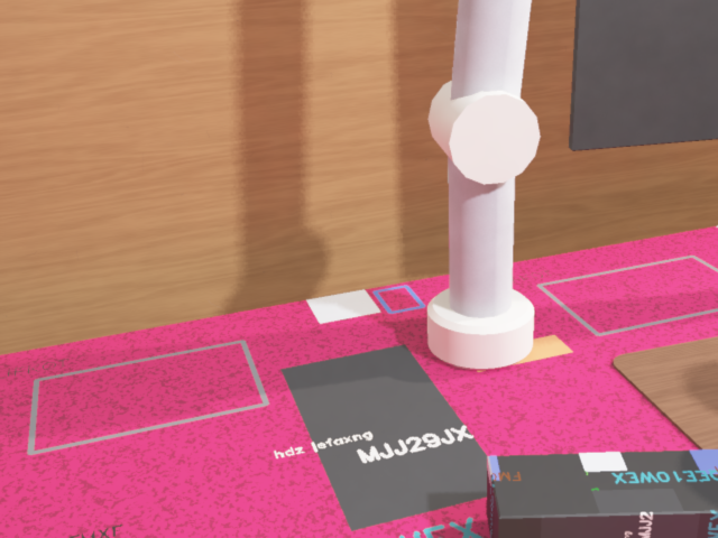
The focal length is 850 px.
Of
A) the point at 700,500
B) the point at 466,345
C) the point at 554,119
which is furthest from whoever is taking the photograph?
the point at 554,119

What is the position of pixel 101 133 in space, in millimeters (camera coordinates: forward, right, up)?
(704, -213, 112)

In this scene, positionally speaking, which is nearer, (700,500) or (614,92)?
(700,500)

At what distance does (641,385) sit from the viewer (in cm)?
56.0

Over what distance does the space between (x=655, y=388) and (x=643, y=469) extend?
0.146 metres

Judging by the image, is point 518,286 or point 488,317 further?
point 518,286

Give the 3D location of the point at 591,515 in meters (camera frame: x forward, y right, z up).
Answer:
(0.393, 0.108, -0.114)

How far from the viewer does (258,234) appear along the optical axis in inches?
30.68

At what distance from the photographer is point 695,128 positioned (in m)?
0.623

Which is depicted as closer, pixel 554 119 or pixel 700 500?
pixel 700 500

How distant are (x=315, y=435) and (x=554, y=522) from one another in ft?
0.593

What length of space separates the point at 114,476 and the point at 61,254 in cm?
28.9

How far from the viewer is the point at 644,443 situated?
50.7 centimetres

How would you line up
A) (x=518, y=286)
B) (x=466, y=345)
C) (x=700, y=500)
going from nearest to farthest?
(x=700, y=500) → (x=466, y=345) → (x=518, y=286)

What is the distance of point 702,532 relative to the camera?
0.396m

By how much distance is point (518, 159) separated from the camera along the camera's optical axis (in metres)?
0.533

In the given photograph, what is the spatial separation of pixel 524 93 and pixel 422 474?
44.0 centimetres

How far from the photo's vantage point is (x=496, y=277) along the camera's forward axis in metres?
0.576

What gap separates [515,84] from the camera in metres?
0.527

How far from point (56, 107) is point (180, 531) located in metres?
0.385

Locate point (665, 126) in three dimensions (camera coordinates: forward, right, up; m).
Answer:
(0.620, 0.224, 0.104)

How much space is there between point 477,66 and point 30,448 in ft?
1.202

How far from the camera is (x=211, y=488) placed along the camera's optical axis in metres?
0.490
